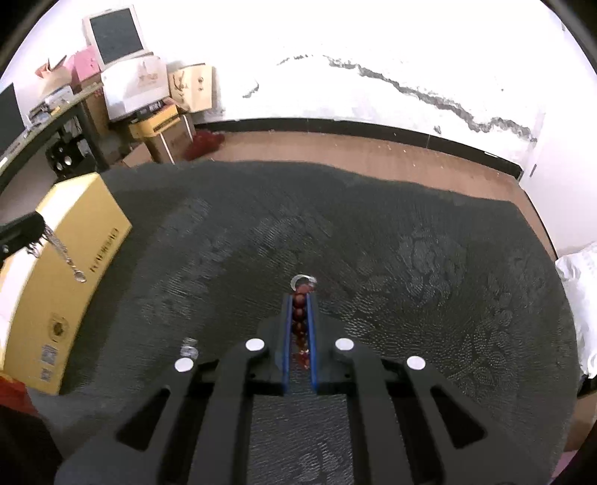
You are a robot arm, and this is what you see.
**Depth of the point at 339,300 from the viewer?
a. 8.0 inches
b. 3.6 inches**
a. 8.0 inches

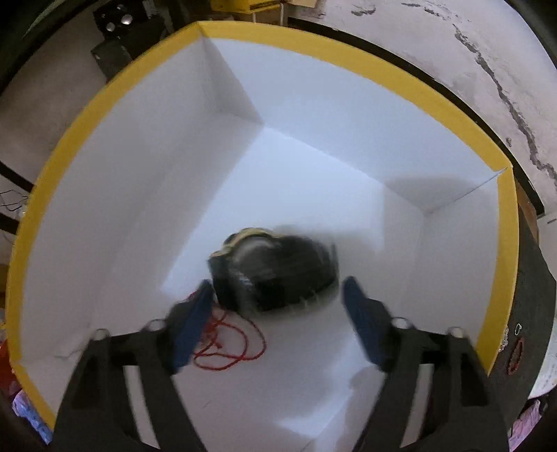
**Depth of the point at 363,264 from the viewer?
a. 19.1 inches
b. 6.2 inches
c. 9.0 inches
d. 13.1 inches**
b. 6.2 inches

